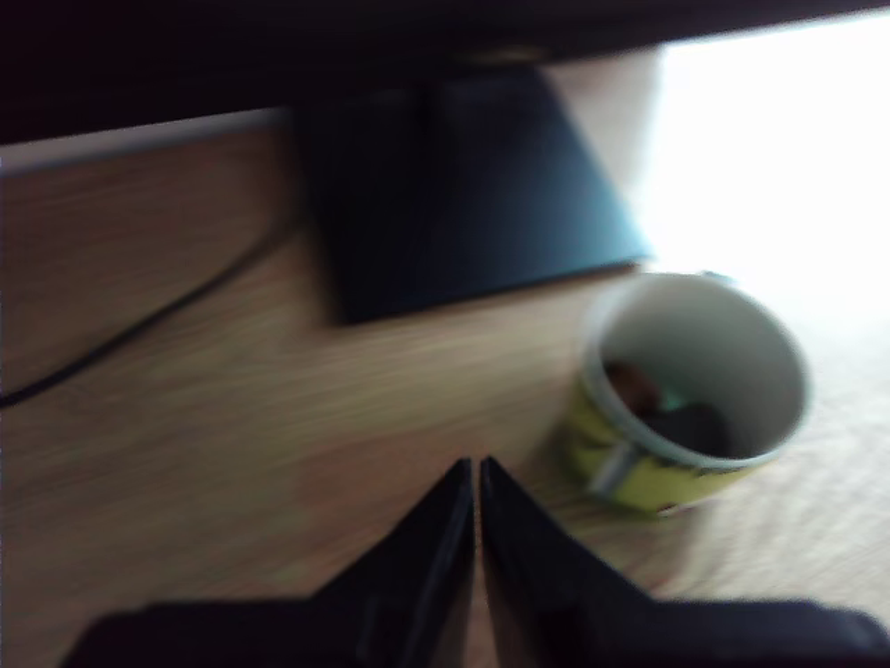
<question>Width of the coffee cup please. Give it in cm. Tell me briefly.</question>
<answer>I'd estimate 10.9 cm.</answer>
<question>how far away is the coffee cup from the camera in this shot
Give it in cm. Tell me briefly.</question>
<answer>That's 31.6 cm.</answer>
